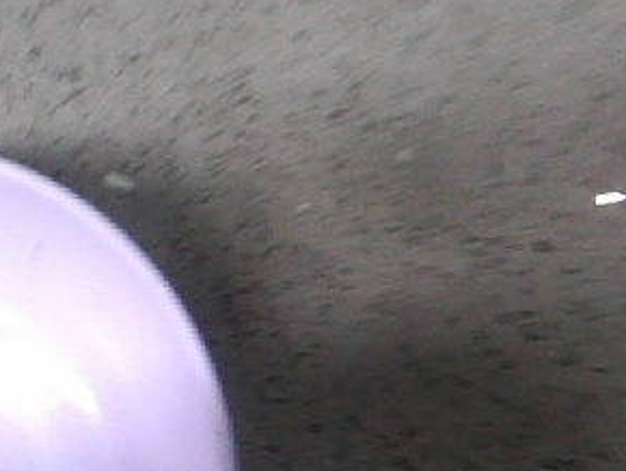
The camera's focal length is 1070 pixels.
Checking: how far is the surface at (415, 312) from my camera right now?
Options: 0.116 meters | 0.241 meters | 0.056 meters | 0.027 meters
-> 0.241 meters
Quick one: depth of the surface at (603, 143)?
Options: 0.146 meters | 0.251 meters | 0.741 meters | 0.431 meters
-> 0.251 meters
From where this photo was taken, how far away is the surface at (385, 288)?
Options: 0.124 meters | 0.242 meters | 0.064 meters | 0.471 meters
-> 0.242 meters
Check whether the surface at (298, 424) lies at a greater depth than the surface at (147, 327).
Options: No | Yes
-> Yes
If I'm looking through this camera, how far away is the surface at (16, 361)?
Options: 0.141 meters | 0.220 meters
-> 0.220 meters
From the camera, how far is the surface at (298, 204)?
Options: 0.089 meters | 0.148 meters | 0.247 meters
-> 0.247 meters
